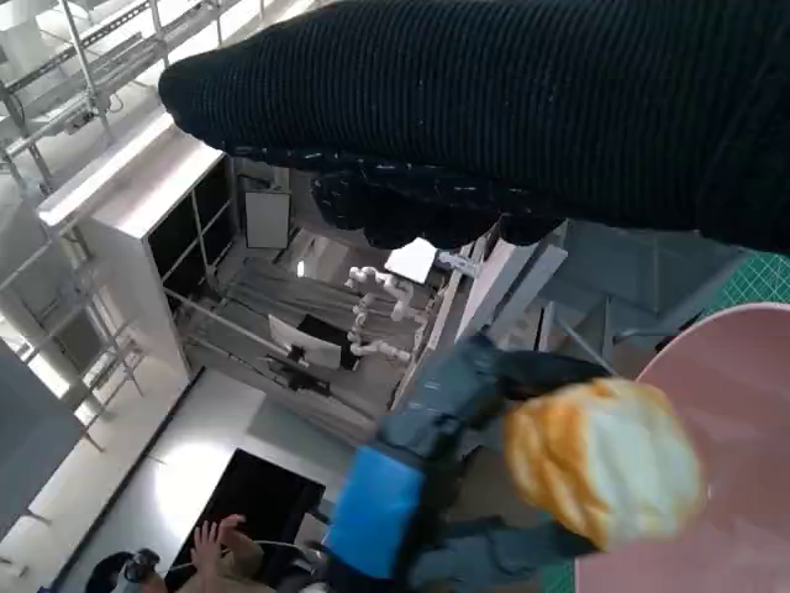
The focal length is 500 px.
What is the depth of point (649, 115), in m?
0.088
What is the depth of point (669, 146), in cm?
8.8
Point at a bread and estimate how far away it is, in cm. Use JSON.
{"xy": [599, 451], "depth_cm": 15.4}
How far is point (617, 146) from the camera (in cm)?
9.2
